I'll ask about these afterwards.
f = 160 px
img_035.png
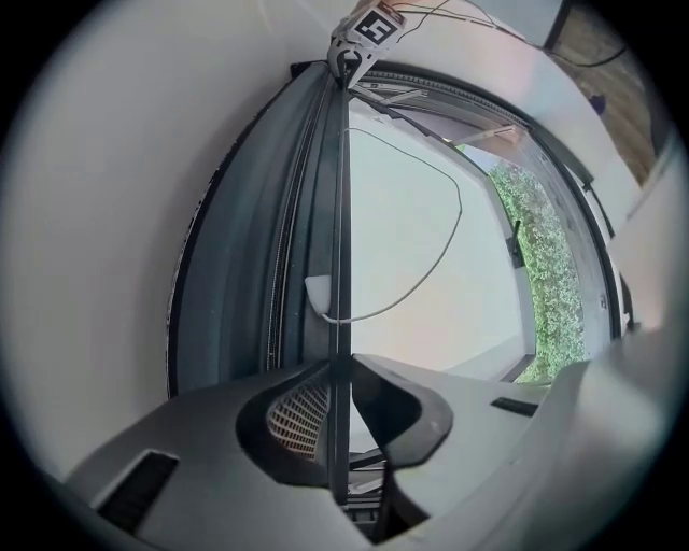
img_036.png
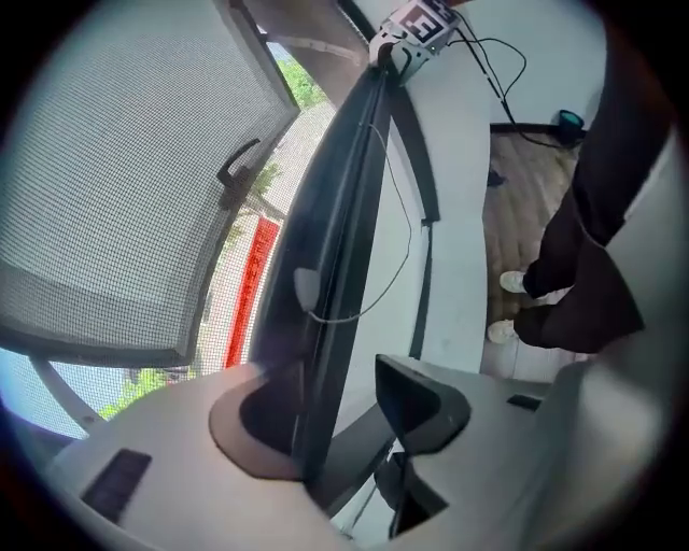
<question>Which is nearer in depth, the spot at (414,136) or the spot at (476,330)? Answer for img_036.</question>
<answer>The spot at (414,136).</answer>
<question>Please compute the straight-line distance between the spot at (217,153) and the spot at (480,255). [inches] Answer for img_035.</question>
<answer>23.5 in.</answer>
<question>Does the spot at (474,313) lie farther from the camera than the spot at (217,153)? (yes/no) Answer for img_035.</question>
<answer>Yes.</answer>
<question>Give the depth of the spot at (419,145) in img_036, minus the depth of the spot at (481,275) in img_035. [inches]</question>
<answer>6.2 in.</answer>
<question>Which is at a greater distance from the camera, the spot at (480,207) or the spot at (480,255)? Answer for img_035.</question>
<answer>The spot at (480,207).</answer>
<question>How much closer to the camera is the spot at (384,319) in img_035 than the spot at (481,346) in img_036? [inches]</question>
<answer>16.4 in.</answer>
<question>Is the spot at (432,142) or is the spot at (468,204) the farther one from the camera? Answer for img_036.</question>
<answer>The spot at (468,204).</answer>
